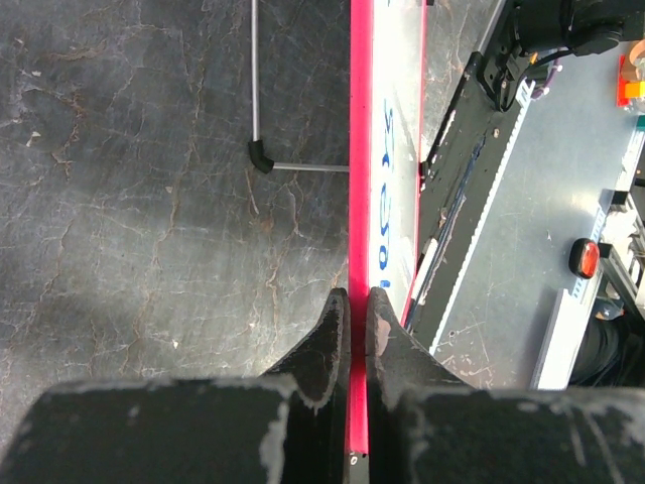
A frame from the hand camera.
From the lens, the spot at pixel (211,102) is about 30.0cm away.
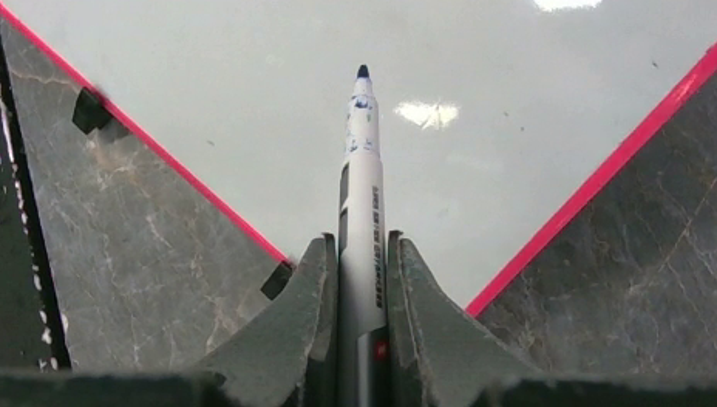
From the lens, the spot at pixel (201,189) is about 38.1cm away.
